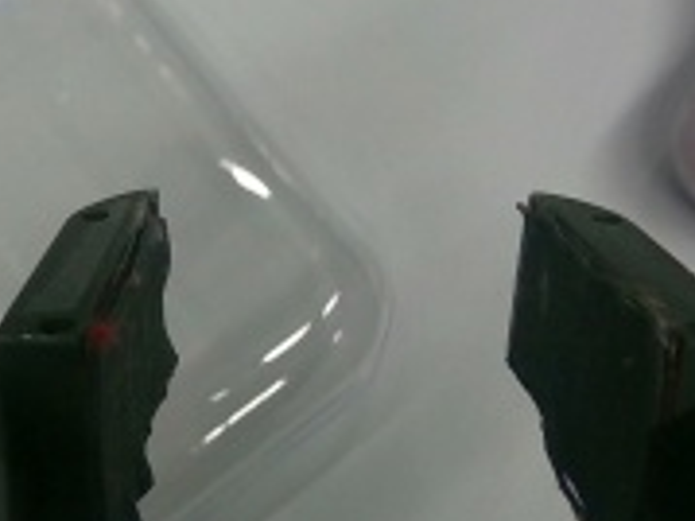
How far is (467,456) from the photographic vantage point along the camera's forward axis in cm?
16.8

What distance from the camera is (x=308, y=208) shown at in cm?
18.3

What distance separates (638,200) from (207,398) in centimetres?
10.0

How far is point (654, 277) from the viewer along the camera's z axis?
0.277 feet

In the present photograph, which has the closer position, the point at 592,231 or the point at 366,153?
the point at 592,231

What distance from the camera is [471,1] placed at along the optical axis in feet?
0.658

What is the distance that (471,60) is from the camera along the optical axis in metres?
0.196

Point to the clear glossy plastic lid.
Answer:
(44,176)

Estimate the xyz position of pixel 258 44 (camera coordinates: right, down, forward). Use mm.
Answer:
(-21, -50, 195)

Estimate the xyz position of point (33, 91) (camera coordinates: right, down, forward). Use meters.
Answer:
(-0.073, -0.039, 0.189)

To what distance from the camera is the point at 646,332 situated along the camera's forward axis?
7.8 centimetres

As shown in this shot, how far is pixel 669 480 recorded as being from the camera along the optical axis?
78 millimetres

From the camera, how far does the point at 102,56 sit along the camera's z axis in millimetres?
192

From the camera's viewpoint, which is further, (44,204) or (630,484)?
(44,204)

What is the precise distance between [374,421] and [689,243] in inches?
3.01

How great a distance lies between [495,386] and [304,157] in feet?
0.207

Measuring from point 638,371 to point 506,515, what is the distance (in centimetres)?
9.5
